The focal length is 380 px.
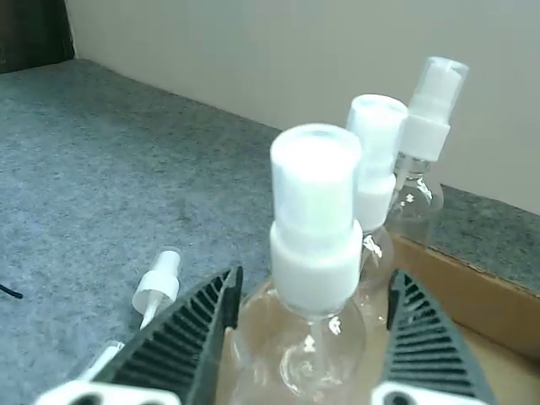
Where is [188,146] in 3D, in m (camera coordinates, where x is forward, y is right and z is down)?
(0.389, -0.093, -0.058)

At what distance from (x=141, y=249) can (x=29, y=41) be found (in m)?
0.467

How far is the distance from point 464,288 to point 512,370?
1.87 inches

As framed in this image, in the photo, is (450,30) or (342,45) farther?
(342,45)

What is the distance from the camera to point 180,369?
3.35 inches

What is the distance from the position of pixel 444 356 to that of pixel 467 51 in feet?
0.965

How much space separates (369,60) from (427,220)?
22.0 centimetres

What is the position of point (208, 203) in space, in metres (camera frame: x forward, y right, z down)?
(0.311, -0.058, 0.001)

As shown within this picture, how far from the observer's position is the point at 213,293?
112 millimetres

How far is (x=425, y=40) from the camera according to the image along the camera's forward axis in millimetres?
320

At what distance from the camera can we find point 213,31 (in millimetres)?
437

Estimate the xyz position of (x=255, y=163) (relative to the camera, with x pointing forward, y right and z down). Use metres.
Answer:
(0.372, -0.024, -0.039)

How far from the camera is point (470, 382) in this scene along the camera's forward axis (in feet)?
0.258

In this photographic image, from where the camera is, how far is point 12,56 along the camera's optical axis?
0.532 m

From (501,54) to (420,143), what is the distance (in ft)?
0.642

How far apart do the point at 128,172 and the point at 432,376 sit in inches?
12.44

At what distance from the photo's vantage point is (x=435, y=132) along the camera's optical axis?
161mm

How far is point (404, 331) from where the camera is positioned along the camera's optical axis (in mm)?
94

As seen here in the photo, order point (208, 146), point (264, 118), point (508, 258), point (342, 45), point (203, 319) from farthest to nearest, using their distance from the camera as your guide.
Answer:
point (264, 118) > point (208, 146) > point (342, 45) > point (508, 258) > point (203, 319)

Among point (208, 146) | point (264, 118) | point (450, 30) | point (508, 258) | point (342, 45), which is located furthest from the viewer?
point (264, 118)

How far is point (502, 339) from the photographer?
21.2 centimetres

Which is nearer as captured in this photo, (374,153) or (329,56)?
(374,153)

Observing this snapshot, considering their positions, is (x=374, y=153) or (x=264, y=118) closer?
(x=374, y=153)
